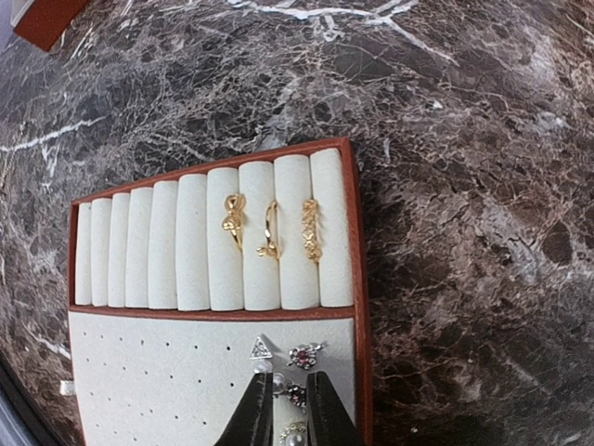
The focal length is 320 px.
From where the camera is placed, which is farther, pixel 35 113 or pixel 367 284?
pixel 35 113

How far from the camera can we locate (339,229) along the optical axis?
10.6 centimetres

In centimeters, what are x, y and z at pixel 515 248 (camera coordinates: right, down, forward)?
(9.0, 1.0, 10.3)

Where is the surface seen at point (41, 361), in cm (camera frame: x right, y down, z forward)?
(-19.4, 10.8, 18.2)

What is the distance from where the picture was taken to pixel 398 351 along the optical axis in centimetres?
11.2

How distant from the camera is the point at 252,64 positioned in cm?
15.7

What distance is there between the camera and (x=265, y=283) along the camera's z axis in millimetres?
111

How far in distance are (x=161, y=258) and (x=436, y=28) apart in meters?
0.170

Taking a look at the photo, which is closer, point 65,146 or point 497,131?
point 497,131

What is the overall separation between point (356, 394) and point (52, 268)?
0.218 meters

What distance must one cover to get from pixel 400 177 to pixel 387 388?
86 mm

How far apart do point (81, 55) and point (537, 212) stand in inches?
14.24

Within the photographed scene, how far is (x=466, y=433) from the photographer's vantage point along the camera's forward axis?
96 mm

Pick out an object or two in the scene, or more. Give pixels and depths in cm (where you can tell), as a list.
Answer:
- cream-padded tray (357, 280): 10.2 cm
- pearl stud (279, 381)

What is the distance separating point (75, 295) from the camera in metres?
0.146

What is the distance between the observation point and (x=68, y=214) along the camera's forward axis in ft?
0.622

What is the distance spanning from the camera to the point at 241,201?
0.119 metres

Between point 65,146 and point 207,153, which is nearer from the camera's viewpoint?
point 207,153
